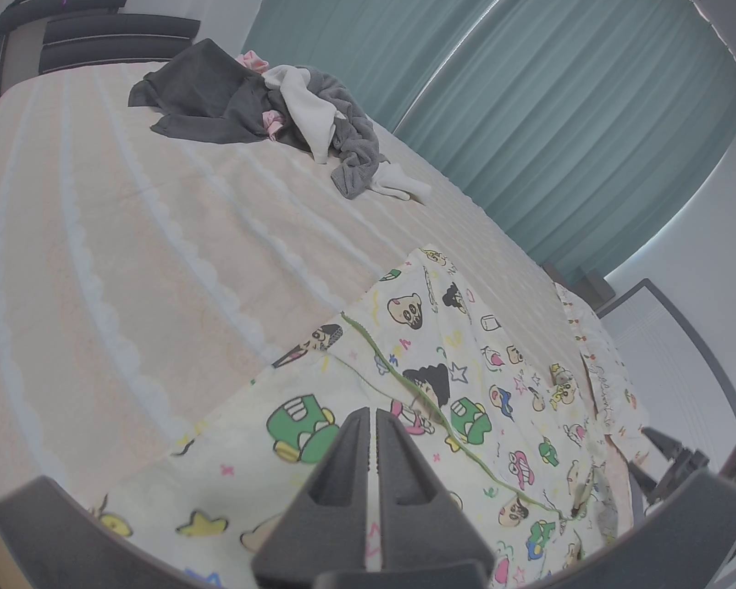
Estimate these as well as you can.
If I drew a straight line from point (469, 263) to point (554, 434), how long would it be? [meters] 0.349 m
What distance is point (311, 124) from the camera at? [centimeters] 35.0 cm
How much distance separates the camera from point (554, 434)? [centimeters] 26.1 cm
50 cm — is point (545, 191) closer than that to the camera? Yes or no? no
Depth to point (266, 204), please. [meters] 0.248 m
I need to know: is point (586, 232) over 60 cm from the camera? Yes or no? yes
